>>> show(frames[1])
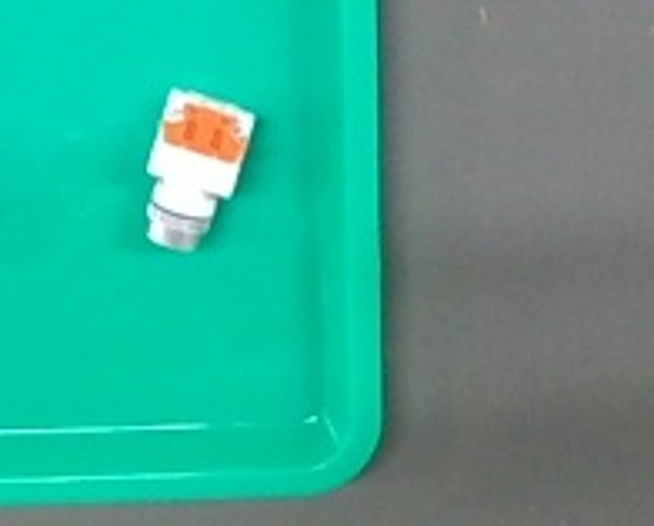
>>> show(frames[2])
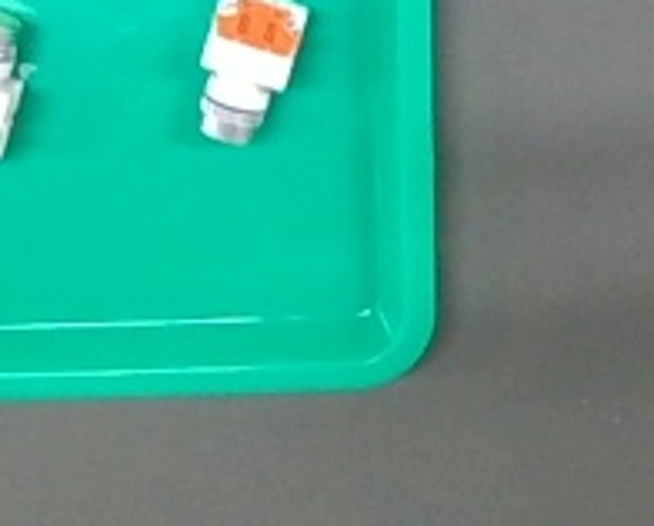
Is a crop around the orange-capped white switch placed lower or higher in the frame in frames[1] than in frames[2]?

lower

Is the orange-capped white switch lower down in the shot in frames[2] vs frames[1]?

no

